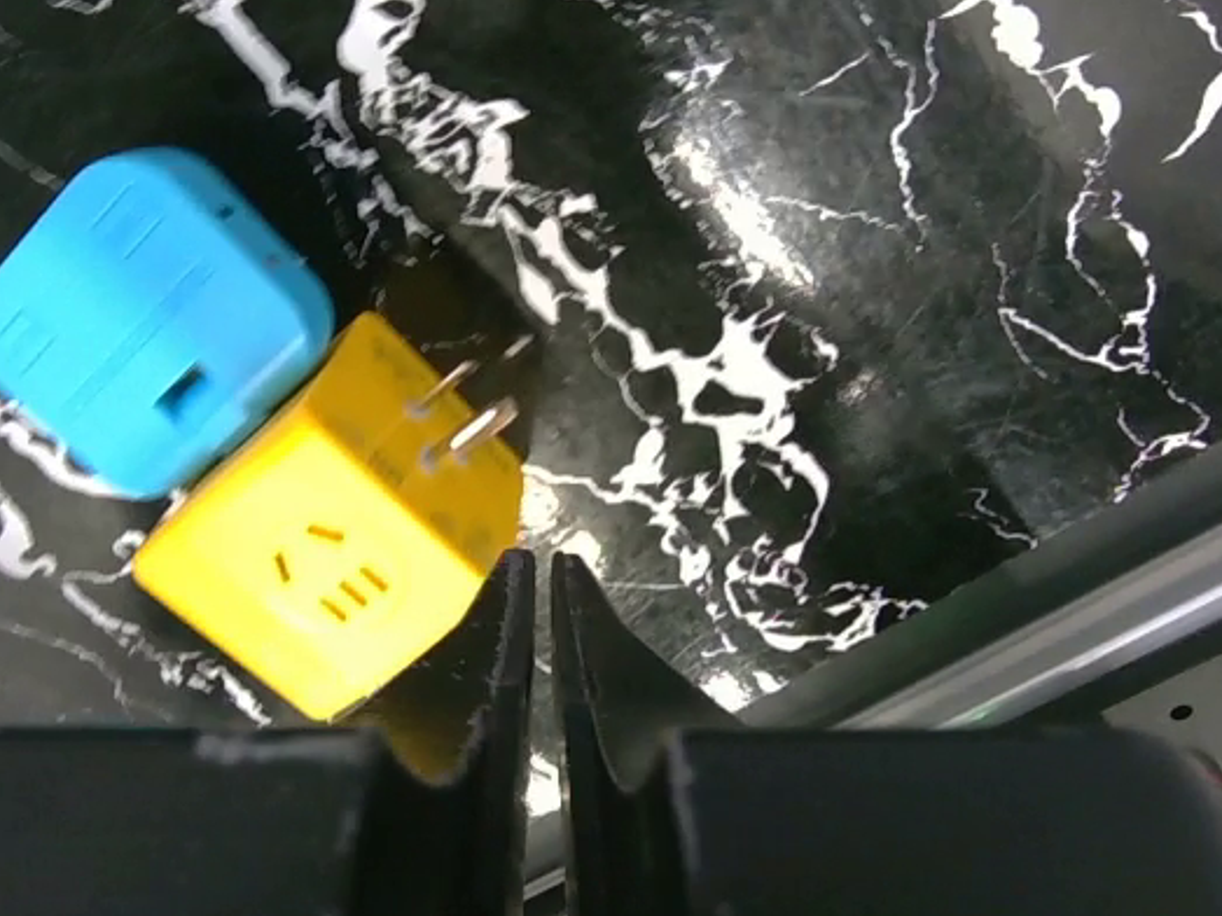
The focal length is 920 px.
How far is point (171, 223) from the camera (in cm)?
17.5
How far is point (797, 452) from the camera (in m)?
0.24
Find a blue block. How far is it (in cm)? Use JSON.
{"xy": [150, 318], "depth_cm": 18.2}
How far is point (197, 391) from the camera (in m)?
0.19
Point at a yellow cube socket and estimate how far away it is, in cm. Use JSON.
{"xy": [342, 540], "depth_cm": 18.7}
